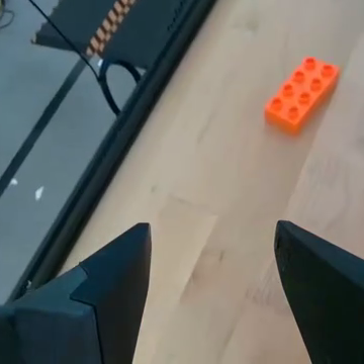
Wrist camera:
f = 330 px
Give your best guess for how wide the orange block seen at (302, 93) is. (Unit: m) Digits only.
0.034
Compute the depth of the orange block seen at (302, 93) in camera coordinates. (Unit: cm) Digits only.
27.4
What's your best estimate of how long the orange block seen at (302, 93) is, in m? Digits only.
0.067
